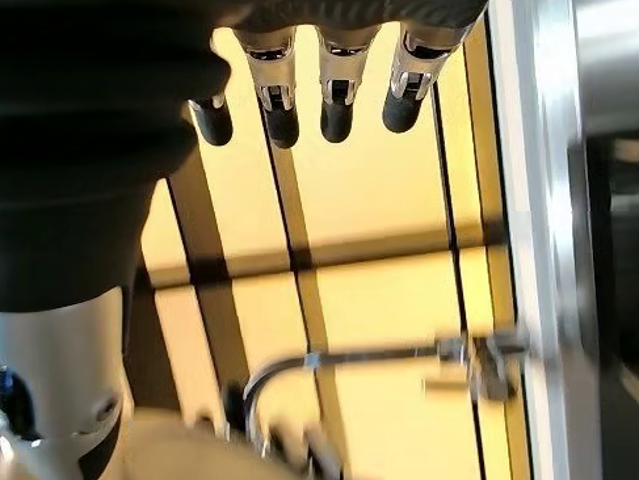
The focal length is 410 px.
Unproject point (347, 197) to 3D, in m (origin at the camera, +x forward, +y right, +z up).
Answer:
(0.518, 0.033, 0.052)

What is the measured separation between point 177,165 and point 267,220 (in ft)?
1.54

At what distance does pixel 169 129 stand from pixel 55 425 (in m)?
0.06

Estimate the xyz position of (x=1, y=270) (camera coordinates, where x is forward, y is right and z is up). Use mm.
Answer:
(56, -46, -4)

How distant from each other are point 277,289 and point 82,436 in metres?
0.47

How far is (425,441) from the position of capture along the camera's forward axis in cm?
60.0

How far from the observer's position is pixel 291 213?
0.53 metres

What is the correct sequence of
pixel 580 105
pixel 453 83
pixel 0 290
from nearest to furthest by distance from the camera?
1. pixel 0 290
2. pixel 580 105
3. pixel 453 83

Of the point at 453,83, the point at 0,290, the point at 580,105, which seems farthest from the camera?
the point at 453,83

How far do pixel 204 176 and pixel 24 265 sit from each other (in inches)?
19.16

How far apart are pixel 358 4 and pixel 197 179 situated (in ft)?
1.58

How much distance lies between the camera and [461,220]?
0.51 metres

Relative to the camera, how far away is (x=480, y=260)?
20.26 inches

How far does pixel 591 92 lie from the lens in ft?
1.06

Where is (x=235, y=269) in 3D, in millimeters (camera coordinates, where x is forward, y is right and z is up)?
(553, -114, -40)

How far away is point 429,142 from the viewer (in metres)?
0.50

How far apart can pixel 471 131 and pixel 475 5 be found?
43.3cm

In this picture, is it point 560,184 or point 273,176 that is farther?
point 273,176

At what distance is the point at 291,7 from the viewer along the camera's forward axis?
0.240 feet

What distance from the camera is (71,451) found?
84 mm

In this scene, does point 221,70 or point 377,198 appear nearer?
point 221,70

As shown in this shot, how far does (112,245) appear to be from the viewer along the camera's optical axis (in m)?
0.07

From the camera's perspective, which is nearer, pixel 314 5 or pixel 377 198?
pixel 314 5
